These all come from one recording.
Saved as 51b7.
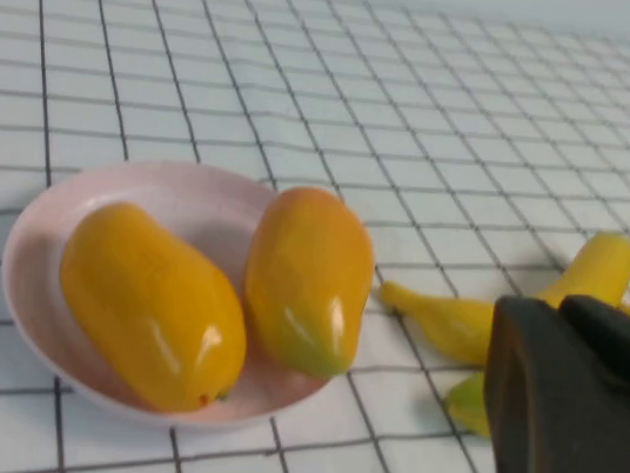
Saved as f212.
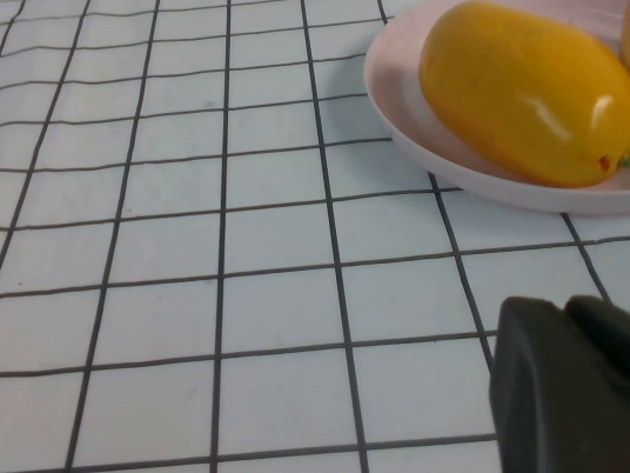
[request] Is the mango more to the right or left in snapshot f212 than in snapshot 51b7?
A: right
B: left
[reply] A
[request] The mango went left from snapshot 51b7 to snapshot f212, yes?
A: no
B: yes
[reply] A
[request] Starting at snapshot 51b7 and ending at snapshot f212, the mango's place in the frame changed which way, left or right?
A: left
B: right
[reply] B
